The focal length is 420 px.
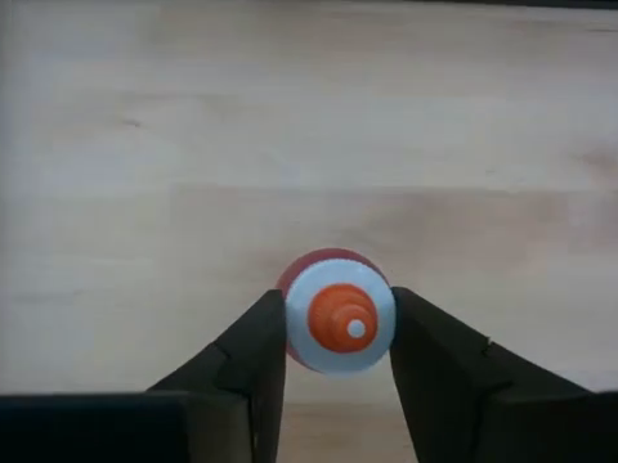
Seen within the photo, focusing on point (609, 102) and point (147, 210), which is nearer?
point (147, 210)

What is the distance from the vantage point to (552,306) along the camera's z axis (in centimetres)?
20.3

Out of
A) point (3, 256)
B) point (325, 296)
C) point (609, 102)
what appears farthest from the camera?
point (609, 102)

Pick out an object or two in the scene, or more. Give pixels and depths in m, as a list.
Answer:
- upright bottle [335, 313]: 0.090 m

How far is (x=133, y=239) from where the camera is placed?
19.1 centimetres

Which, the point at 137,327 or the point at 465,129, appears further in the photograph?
the point at 465,129

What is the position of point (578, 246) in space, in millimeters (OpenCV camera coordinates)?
(133, 7, 207)

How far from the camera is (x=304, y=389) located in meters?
0.190

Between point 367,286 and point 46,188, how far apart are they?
6.62 inches

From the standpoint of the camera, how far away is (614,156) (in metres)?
0.213

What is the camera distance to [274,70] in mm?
204

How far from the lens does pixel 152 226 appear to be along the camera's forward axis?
192mm

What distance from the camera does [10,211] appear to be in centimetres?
18.8

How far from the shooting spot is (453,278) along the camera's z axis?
0.657 feet

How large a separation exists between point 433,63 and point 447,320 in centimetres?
16.6

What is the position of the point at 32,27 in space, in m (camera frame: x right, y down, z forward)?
(-0.133, -0.098, 0.197)

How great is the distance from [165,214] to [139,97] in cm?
5.8

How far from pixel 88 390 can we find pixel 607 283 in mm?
251
